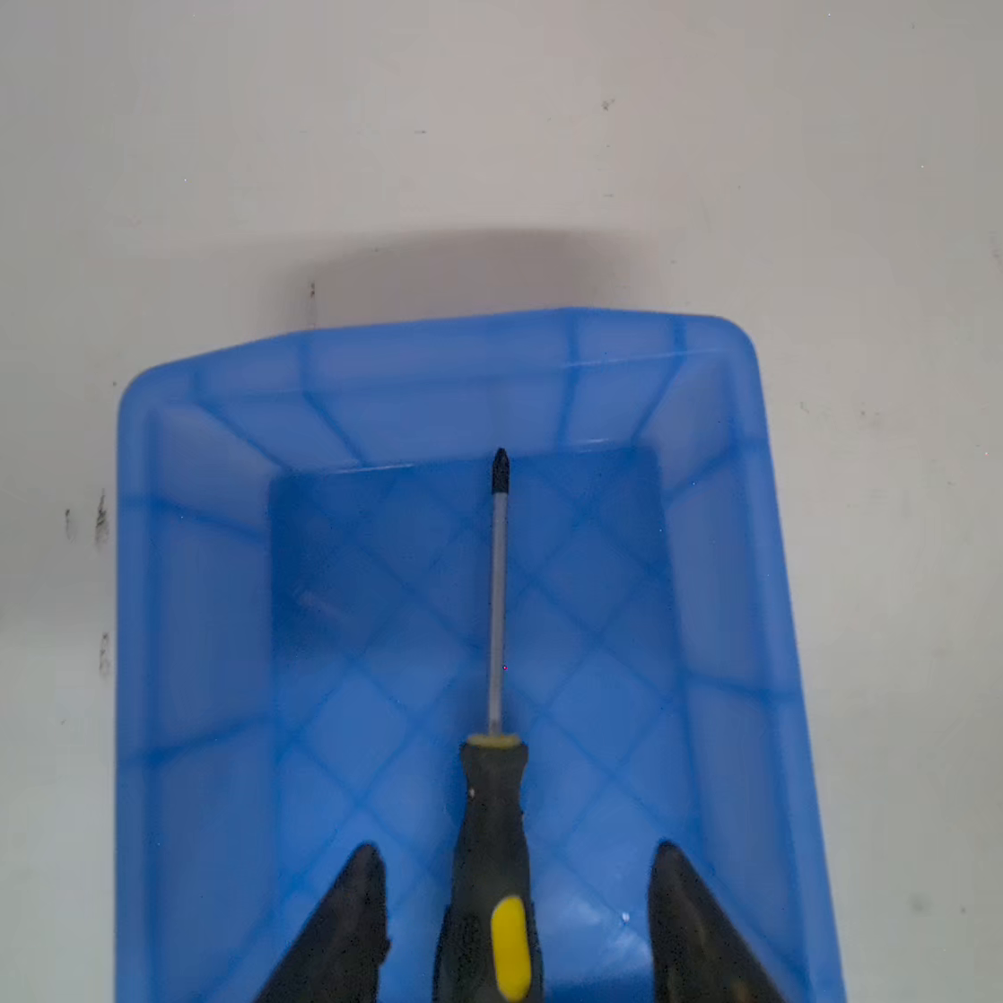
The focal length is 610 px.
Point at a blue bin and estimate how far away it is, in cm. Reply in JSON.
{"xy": [195, 577], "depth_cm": 13.6}
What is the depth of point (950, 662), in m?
0.18
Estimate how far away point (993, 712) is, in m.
0.17
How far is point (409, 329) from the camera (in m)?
0.13
